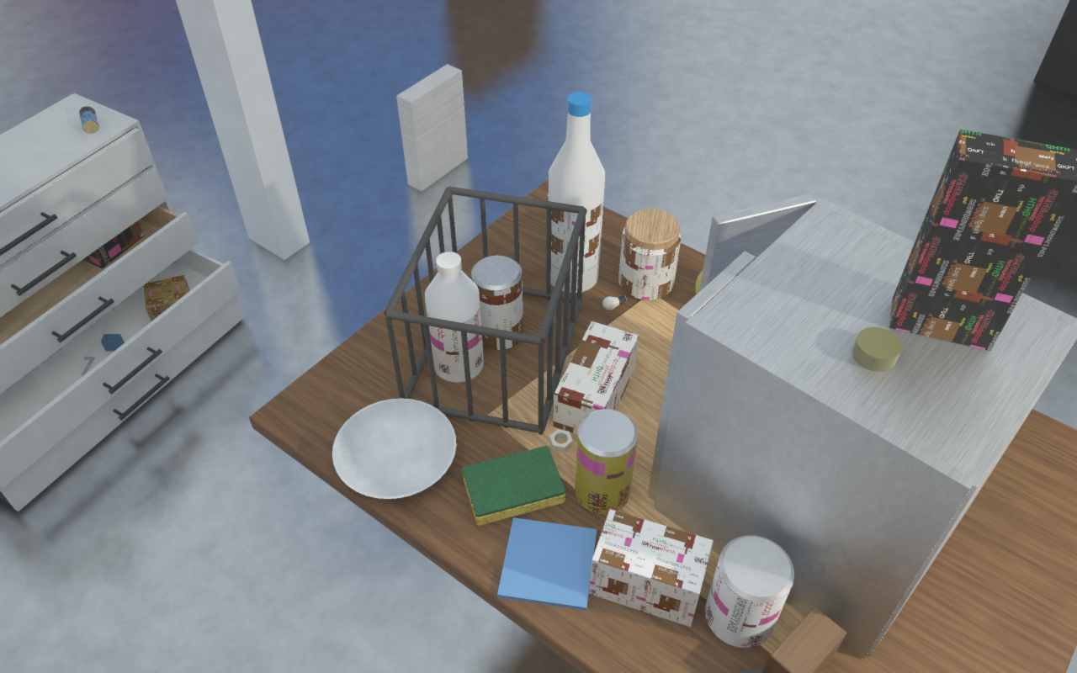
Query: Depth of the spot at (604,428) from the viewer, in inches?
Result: 39.2 inches
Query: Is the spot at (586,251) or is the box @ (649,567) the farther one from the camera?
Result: The spot at (586,251)
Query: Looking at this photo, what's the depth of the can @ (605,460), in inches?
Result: 38.6 inches
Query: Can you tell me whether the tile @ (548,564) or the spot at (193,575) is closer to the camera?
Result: The tile @ (548,564)
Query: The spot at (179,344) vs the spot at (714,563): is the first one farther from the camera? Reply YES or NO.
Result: YES
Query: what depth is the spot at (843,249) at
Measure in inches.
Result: 35.7 inches
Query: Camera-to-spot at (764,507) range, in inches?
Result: 36.0 inches
